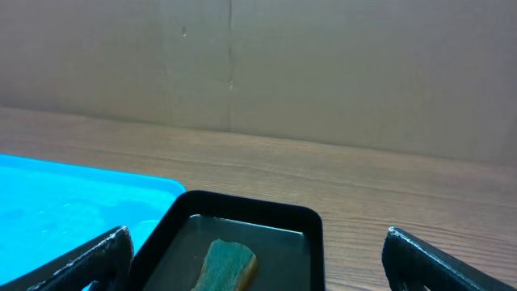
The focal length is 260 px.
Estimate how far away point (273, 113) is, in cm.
61.5
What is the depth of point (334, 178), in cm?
48.3
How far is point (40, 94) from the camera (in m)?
0.705
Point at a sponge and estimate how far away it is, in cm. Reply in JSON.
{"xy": [230, 266], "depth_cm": 26.2}
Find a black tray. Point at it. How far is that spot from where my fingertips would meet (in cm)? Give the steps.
Where the fingertips would meet: pixel (255, 240), depth ≈ 9.5 cm
Black tray: pixel (275, 227), depth ≈ 35.0 cm
Forward = object depth - fingertip depth = 35.0 - 9.5 = 25.5 cm
Right of the fingertips ≈ 2.6 cm
Down from the fingertips ≈ 7.6 cm
Distance = √(forward² + right² + down²) = √(25.5² + 2.6² + 7.6²) = 26.7 cm
